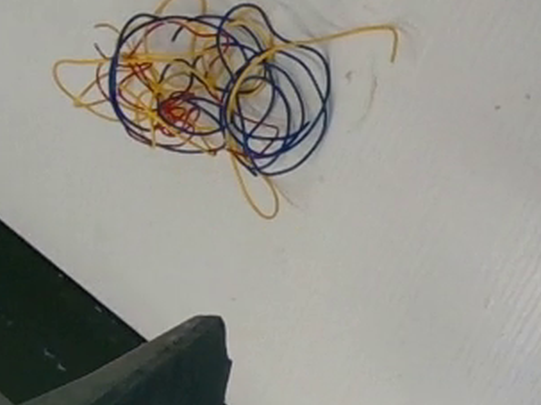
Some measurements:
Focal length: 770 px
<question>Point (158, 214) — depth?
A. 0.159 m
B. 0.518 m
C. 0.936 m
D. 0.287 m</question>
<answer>B.</answer>
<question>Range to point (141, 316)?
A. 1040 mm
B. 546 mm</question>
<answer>B.</answer>
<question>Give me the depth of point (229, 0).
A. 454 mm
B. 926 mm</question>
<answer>A.</answer>
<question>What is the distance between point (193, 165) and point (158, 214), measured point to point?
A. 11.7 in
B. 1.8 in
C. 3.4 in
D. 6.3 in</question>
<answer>B.</answer>
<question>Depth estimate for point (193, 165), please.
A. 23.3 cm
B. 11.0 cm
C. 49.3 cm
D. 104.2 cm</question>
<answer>C.</answer>
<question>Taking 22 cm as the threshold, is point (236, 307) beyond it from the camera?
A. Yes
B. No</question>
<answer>A.</answer>
